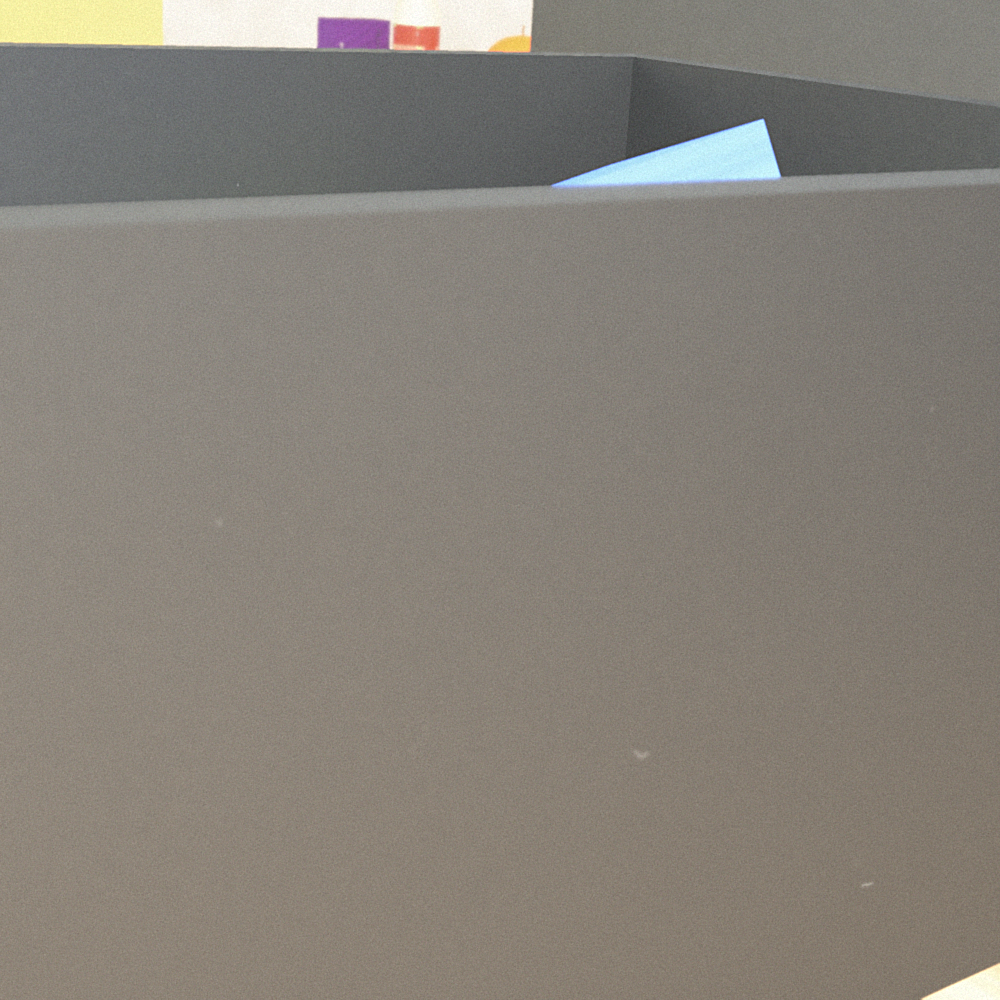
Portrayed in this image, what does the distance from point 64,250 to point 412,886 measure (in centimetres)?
8.0

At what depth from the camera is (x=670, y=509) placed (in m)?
0.18

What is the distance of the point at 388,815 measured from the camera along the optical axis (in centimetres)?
17.2

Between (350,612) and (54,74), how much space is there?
0.20m

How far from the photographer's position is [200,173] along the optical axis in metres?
0.34

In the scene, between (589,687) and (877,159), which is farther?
(877,159)

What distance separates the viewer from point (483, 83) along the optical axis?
377mm

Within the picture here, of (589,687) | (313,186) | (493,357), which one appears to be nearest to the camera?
(493,357)

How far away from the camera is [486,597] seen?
0.17 meters

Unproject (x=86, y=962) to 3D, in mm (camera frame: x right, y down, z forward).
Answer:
(-39, 44, 156)

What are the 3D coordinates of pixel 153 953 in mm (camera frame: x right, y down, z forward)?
(-34, 44, 160)

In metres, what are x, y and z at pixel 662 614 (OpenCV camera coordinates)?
(0.018, 0.013, 0.187)

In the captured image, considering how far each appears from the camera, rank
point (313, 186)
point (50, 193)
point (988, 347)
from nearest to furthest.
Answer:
point (988, 347)
point (50, 193)
point (313, 186)

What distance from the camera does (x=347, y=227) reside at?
0.488 ft

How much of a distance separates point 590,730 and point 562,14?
1.918ft

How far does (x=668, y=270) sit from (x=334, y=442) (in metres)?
0.04

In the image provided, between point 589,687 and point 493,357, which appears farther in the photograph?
point 589,687

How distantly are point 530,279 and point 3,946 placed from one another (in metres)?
0.08

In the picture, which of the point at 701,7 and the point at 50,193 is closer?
the point at 50,193

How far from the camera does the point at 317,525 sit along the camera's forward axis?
0.16 meters

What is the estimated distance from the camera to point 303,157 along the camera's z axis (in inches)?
14.03

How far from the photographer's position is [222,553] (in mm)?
151

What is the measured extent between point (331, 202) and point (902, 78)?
18.84 inches
